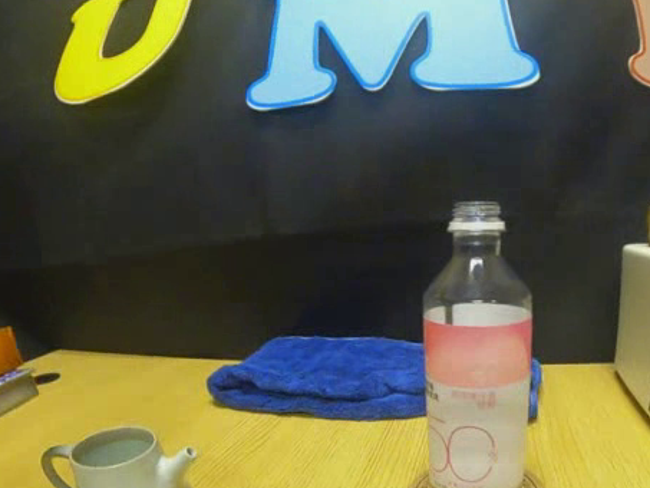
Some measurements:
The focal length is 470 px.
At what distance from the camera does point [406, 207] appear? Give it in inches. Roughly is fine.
approx. 20 in
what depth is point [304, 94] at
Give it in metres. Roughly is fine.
approx. 0.54 m
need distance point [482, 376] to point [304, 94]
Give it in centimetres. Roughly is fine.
approx. 46 cm
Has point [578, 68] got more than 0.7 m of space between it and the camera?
no
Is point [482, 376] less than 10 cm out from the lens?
no
